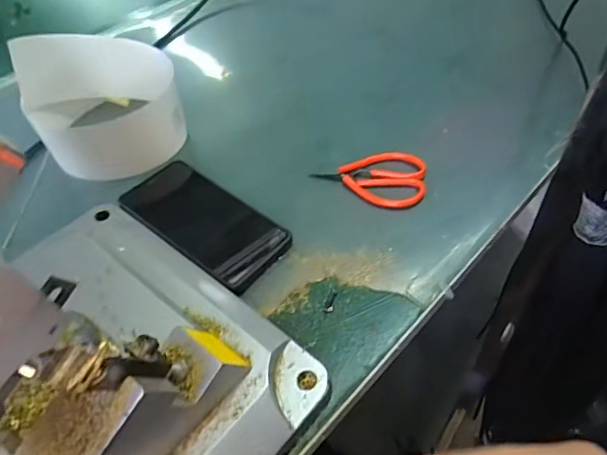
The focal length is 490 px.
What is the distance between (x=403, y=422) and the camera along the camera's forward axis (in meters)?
1.073

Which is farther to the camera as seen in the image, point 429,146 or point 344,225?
point 429,146

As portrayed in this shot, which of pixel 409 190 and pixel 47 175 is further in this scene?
pixel 47 175

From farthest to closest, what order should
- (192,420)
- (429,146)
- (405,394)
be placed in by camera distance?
(405,394) → (429,146) → (192,420)

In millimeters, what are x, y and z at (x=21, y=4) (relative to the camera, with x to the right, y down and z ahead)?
(-437, -346, 800)

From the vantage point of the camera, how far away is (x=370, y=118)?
0.574 metres

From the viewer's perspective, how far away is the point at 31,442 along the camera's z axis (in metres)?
0.276

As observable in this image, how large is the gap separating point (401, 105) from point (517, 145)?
0.472 feet

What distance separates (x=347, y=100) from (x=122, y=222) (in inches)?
11.53

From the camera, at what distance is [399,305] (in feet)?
1.322

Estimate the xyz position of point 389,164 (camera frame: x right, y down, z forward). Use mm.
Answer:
(89, -65, 497)

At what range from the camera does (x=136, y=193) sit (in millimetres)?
499

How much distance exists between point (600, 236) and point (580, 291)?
110 millimetres

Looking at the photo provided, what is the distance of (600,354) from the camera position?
465 mm

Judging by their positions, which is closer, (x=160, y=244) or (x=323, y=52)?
(x=160, y=244)

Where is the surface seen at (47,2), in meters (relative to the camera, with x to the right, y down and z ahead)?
(-0.402, -0.356, 0.810)

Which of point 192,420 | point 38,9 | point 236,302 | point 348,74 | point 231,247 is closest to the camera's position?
point 192,420

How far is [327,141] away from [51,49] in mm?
285

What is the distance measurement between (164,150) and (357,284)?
261 millimetres

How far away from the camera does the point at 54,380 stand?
0.234 m

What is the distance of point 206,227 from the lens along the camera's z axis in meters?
0.466

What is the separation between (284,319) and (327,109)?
0.282 m

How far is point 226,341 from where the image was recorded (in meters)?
0.365
